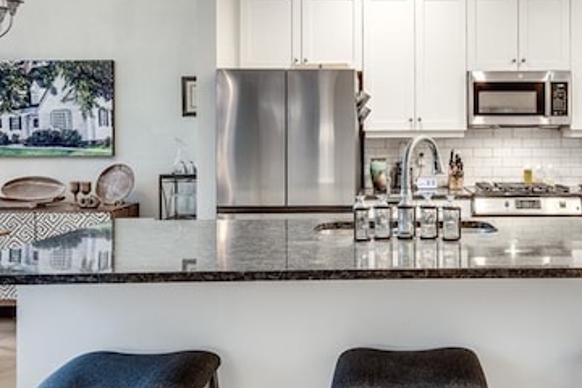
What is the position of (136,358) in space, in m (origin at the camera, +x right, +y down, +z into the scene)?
(-0.45, 0.49, 2.07)

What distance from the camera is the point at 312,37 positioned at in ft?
16.5

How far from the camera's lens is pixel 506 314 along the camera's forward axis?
2222mm

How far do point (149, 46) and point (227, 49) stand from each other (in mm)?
1160

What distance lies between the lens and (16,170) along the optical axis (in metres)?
5.79

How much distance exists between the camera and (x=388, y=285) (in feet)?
7.31

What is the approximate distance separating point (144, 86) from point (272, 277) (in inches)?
163

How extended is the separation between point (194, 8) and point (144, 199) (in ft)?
5.27

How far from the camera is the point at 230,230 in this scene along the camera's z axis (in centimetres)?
276

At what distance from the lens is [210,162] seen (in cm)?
455

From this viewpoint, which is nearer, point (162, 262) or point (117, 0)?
point (162, 262)

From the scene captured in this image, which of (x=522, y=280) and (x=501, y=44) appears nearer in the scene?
(x=522, y=280)

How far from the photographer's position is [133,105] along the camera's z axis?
5.70 metres

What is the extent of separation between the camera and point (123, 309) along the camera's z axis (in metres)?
2.28

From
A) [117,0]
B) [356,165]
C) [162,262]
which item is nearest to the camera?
[162,262]

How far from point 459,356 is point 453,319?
0.25 meters

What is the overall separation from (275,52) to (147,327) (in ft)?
10.4

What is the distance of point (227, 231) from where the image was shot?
2.71 meters

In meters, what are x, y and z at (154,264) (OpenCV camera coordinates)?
(-0.39, 0.20, 2.00)

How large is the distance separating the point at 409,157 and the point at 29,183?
13.4 feet

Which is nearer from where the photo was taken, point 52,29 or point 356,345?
point 356,345

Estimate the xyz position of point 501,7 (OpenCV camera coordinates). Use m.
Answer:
(1.54, -1.36, 4.96)

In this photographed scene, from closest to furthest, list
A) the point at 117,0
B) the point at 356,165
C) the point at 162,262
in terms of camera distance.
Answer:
the point at 162,262 < the point at 356,165 < the point at 117,0
